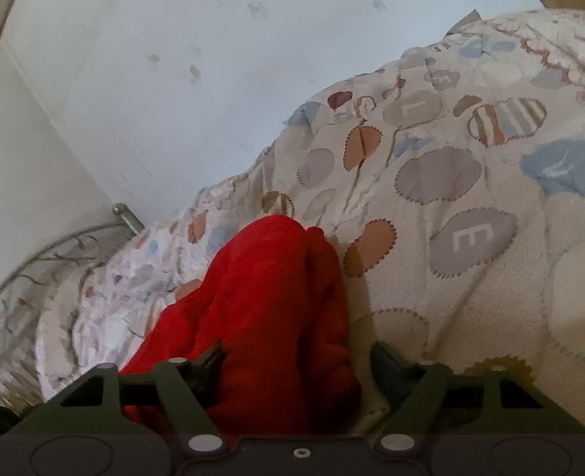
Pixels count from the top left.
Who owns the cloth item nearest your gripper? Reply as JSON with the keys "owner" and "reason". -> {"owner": null, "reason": "The photo doesn't show who owns it."}
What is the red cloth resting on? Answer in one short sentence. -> The red cloth is on the spotted bedspread.
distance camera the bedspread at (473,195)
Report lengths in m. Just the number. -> 0.189
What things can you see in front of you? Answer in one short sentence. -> I can see a crumpled red cloth, a spotted bedspread, a plain pale wall and the dark fingers of my gripper.
